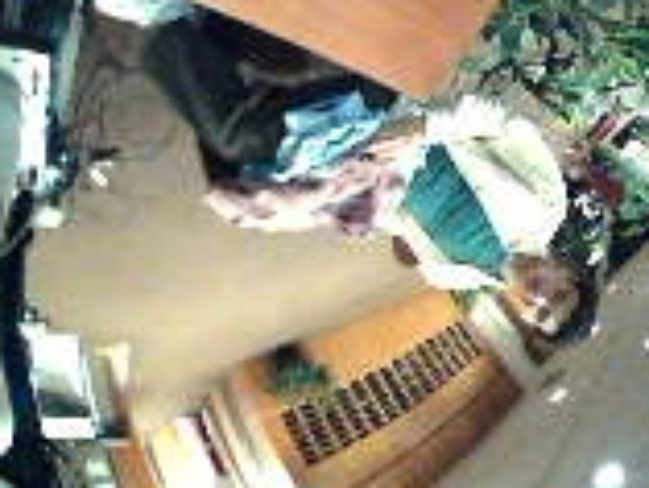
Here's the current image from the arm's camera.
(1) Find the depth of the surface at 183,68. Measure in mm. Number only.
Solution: 578
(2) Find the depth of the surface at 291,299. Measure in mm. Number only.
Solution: 3256
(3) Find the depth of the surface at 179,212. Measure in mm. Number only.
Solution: 1534
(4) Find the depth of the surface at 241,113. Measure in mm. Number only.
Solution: 567
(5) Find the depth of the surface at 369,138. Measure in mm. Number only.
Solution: 631
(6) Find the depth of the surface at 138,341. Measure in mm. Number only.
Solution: 2644
